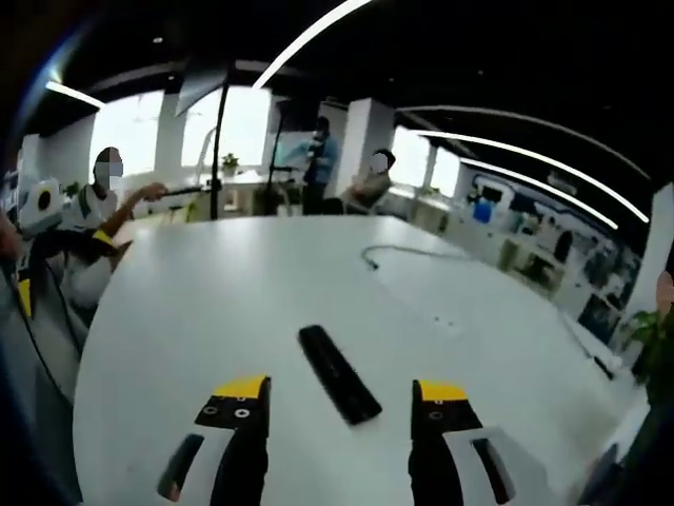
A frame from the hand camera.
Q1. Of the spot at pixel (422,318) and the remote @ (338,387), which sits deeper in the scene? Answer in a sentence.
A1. Between the spot at pixel (422,318) and the remote @ (338,387), the more distant from the lens is the spot at pixel (422,318).

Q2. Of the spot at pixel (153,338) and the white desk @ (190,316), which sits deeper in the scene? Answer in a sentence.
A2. Between the spot at pixel (153,338) and the white desk @ (190,316), the more distant from the lens is the white desk @ (190,316).

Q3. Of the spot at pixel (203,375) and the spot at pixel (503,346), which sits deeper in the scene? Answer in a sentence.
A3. Between the spot at pixel (203,375) and the spot at pixel (503,346), the more distant from the lens is the spot at pixel (503,346).

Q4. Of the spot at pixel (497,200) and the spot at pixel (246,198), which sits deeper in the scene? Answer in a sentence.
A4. Between the spot at pixel (497,200) and the spot at pixel (246,198), the more distant from the lens is the spot at pixel (497,200).

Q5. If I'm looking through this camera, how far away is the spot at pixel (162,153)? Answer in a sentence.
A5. The scene depth at the spot at pixel (162,153) is 2.309 meters.

